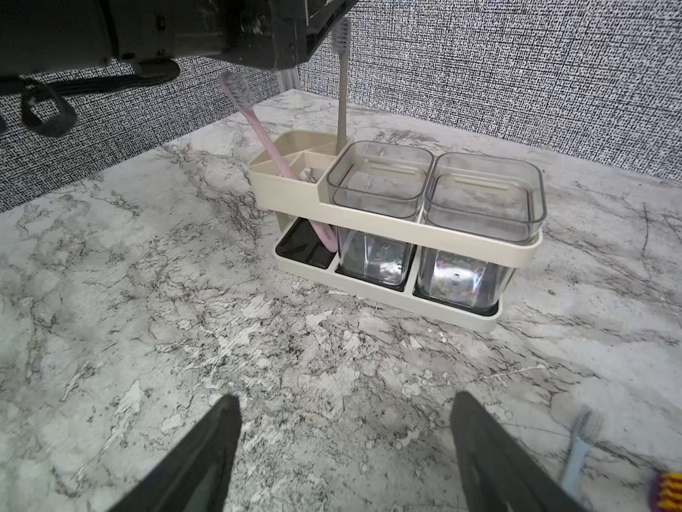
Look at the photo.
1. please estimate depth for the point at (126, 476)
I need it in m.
The depth is 0.200 metres.
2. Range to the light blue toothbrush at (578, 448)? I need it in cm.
Roughly 18.7 centimetres.
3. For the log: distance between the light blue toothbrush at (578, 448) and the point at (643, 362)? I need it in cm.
My estimate is 9.9 centimetres.
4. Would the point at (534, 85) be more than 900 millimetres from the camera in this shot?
no
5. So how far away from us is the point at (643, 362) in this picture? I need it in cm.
I'd say 22.4 centimetres.
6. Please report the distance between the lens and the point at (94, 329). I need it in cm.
About 28.3 centimetres from the camera.
